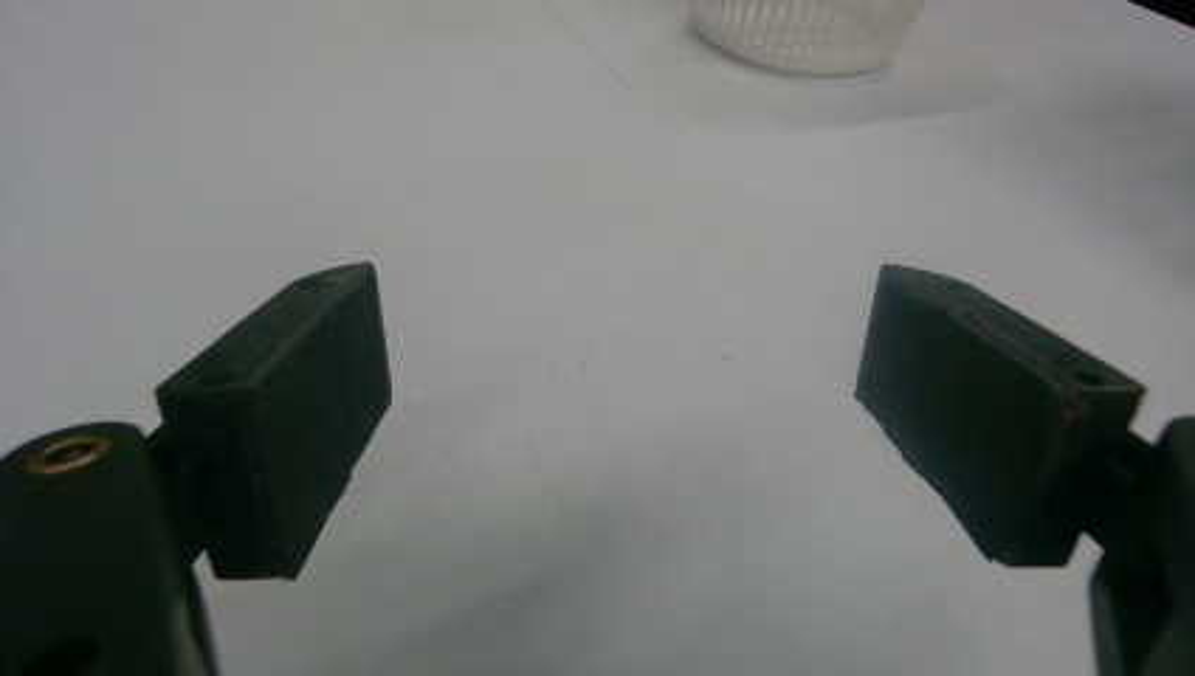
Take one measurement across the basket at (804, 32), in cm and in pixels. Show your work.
True size ≈ 11.1 cm
Edges: (703, 38), (906, 38)
Apparent size = 906 - 703 = 203 px
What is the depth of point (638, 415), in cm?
15.6
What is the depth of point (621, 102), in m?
0.274
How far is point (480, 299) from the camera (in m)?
0.176
